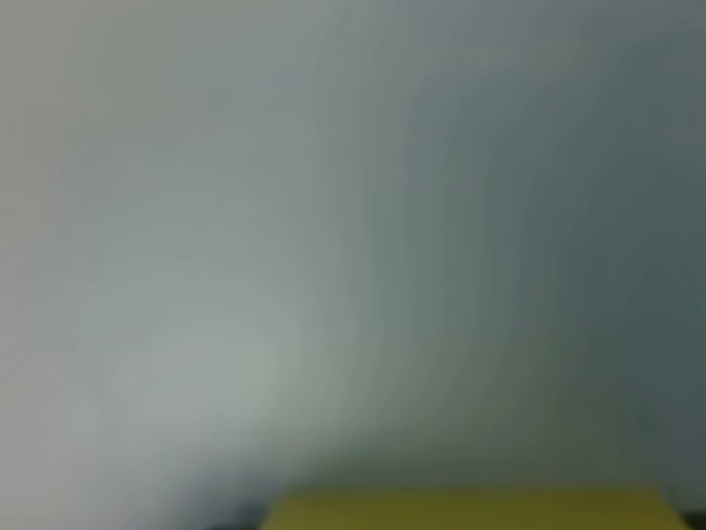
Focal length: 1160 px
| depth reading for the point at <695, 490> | 121 mm |
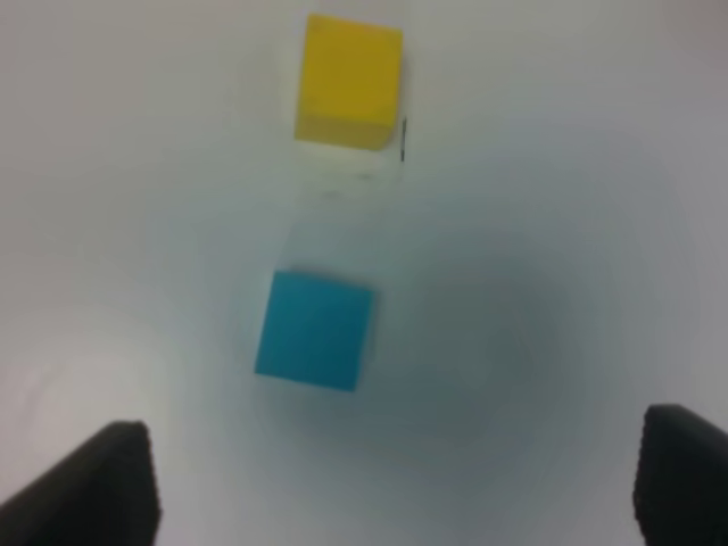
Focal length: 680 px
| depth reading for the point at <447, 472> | 301 mm |
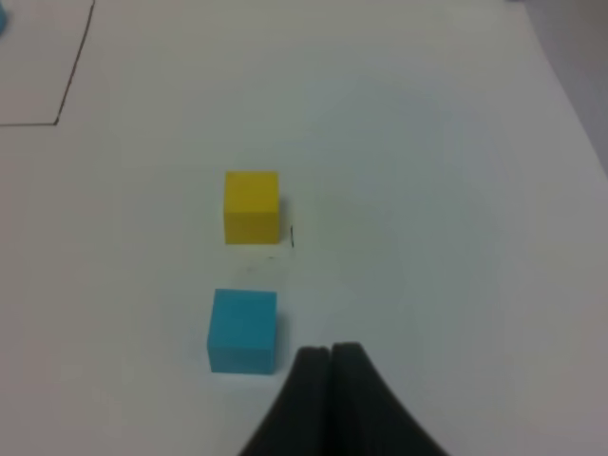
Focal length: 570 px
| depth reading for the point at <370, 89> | 561 mm |
